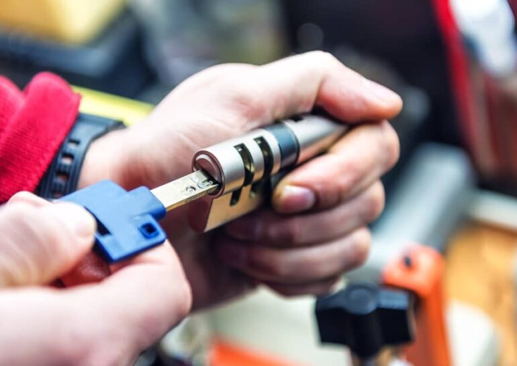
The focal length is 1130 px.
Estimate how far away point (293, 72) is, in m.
0.413
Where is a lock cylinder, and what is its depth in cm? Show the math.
Pixel: (266, 151)
Opposite edges: (194, 168), (343, 124)
Size in pixels = √((343 - 194)² + (168 - 124)²) = 155 px
True size ≈ 5.2 cm
Distance from the camera = focal length · true size / size in pixels = 1130 · 5.2 / 155 = 37.9 cm
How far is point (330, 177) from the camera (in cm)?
40.7
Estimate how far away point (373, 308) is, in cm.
40.1
